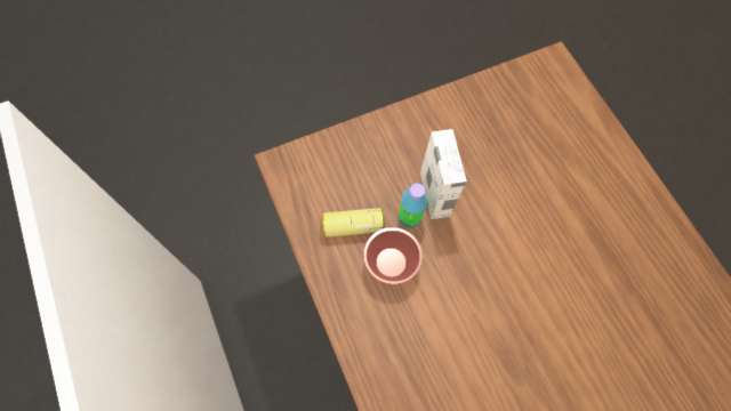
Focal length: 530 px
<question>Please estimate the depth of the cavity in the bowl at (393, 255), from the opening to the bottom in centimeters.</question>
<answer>5.4 centimetres</answer>
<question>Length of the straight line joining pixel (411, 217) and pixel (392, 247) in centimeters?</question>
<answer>8.3 centimetres</answer>
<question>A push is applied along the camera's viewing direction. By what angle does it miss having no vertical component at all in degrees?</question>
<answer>68 deg</answer>
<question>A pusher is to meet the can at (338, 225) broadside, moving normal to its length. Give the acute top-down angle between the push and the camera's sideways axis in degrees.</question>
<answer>81 deg</answer>
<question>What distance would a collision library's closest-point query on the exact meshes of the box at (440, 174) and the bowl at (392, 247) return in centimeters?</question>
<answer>7.7 centimetres</answer>
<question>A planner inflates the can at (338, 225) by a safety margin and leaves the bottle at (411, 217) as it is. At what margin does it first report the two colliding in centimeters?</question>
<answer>3.7 centimetres</answer>
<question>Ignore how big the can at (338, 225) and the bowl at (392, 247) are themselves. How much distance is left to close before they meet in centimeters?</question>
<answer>1.5 centimetres</answer>
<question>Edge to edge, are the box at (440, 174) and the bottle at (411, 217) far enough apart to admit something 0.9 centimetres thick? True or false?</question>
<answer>true</answer>
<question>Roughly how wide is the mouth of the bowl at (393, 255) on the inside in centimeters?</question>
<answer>11.2 centimetres</answer>
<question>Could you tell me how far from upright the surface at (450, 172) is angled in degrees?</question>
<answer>90 deg</answer>
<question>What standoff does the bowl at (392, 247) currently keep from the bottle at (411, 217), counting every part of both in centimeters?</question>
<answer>3.1 centimetres</answer>
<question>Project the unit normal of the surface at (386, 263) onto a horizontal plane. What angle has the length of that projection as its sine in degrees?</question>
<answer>0 deg</answer>
